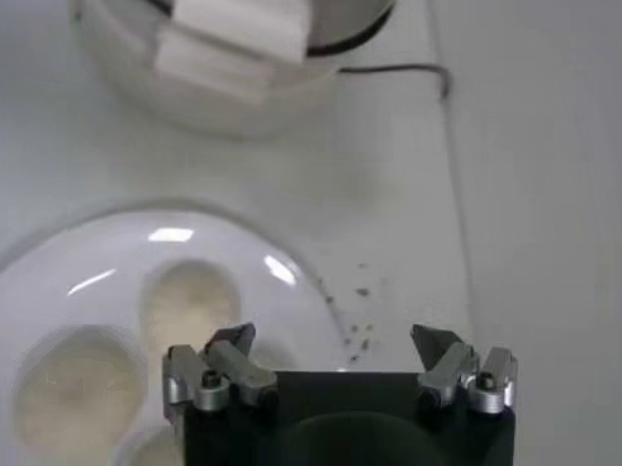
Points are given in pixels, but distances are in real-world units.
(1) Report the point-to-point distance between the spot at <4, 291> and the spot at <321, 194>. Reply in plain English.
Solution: Close to 11.7 inches.
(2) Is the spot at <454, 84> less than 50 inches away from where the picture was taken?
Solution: yes
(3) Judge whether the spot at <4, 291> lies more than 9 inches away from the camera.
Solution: yes
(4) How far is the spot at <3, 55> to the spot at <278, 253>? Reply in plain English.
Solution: 12.1 inches
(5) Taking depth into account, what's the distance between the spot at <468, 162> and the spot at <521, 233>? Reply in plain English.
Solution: approx 5.1 inches
